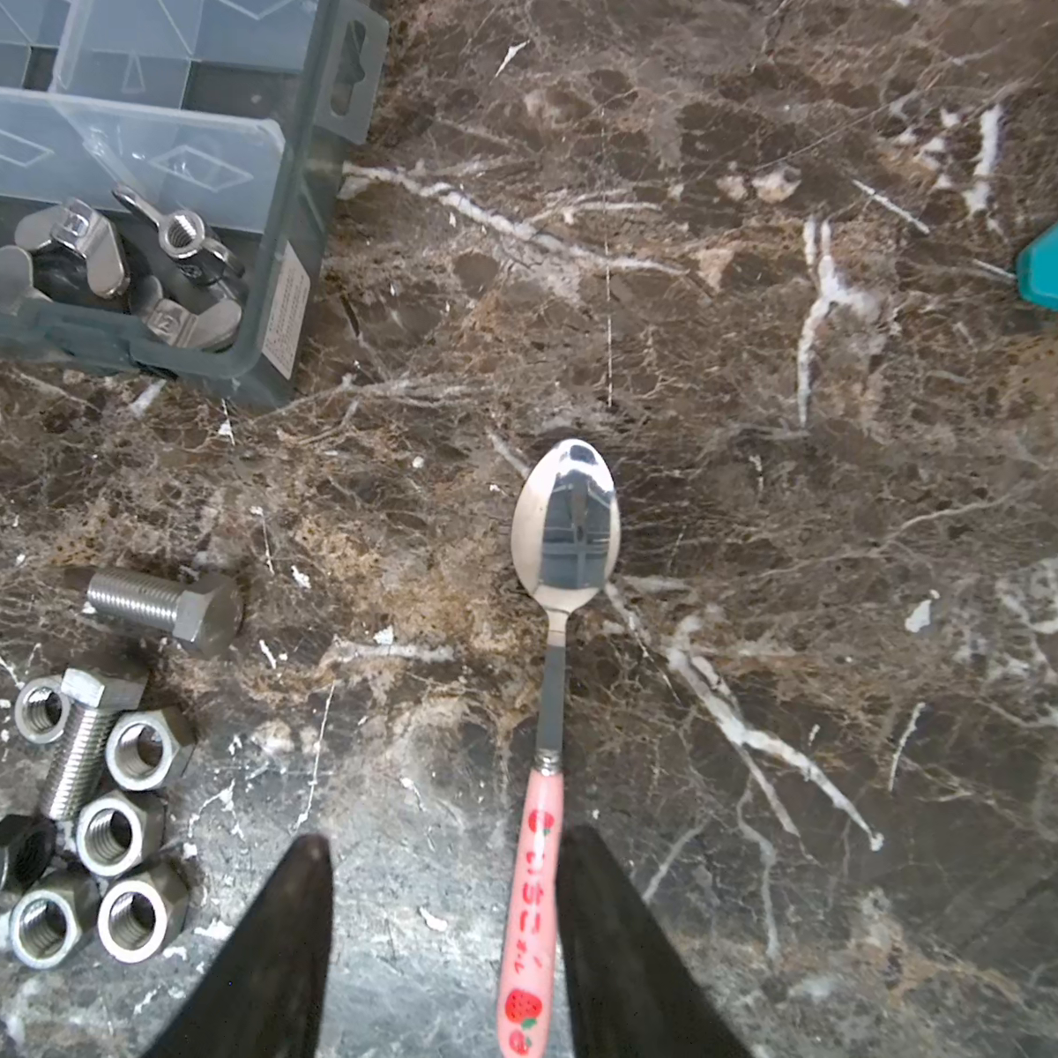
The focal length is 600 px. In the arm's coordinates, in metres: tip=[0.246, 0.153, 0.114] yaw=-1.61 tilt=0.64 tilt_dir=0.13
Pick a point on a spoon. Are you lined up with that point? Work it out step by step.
Spoon: pixel (567, 501)
Where the gripper would land if lowered vertically: (480, 739)
Gap right in the image ~ 0.028 m
Gap up in the image ~ 0.070 m
Image right, in the arm's axes = (cos(yaw), sin(yaw)) = (cos(-1.61), sin(-1.61)) = (-0.039, -0.999)
Image up, in the arm's axes = (-sin(yaw), cos(yaw)) = (0.999, -0.039)
Move = gap right * image right + gap up * image up = 0.028 * (-0.039, -0.999) + 0.070 * (0.999, -0.039) = (0.069, -0.031) m
New position = tip + move = (0.246, 0.153) + (0.069, -0.031) = (0.315, 0.122) m
Length of the move = sqrt(0.069**2 + (-0.031)**2) = 0.076 m
Lined up (within 0.02 m)? 0.076 >= 0.02, so no
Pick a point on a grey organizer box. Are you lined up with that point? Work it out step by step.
Grey organizer box: pixel (209, 60)
Where the gripper would land if lowered vertically: (480, 739)
Gap right in the image ~ -0.106 m
Gap up in the image ~ 0.244 m
Image right, in the arm's axes = (cos(yaw), sin(yaw)) = (cos(-1.61), sin(-1.61)) = (-0.039, -0.999)
Image up, in the arm's axes = (-sin(yaw), cos(yaw)) = (0.999, -0.039)
Move = gap right * image right + gap up * image up = -0.106 * (-0.039, -0.999) + 0.244 * (0.999, -0.039) = (0.248, 0.096) m
New position = tip + move = (0.246, 0.153) + (0.248, 0.096) = (0.494, 0.249) m
Length of the move = sqrt(0.248**2 + 0.096**2) = 0.266 m
Lined up (within 0.02 m)? 0.266 >= 0.02, so no
